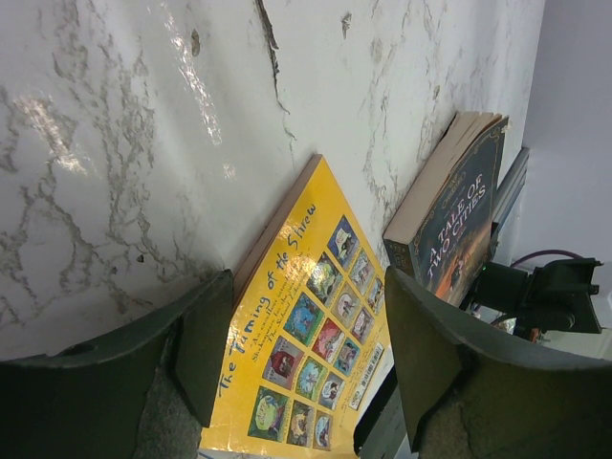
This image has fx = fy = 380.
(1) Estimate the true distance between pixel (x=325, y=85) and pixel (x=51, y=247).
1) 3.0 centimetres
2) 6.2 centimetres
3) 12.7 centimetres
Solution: 3)
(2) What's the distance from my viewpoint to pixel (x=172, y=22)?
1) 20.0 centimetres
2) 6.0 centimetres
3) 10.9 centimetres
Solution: 3)
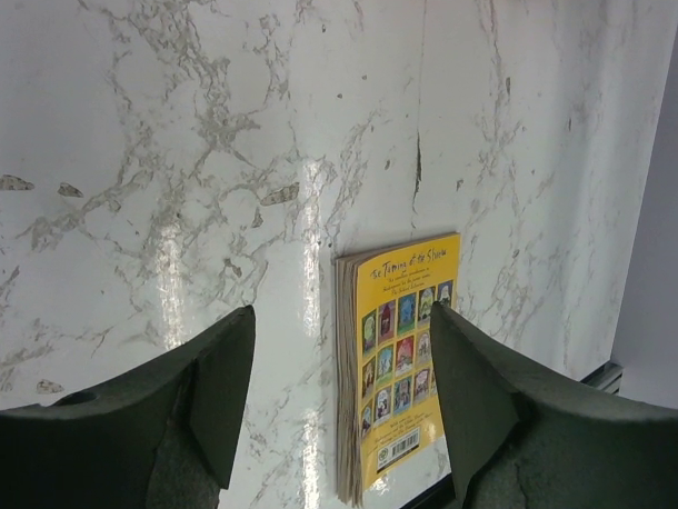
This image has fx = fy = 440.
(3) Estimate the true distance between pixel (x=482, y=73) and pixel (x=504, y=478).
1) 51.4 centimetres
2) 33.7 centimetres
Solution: 2)
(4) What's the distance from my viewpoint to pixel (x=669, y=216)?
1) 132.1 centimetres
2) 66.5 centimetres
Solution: 2)
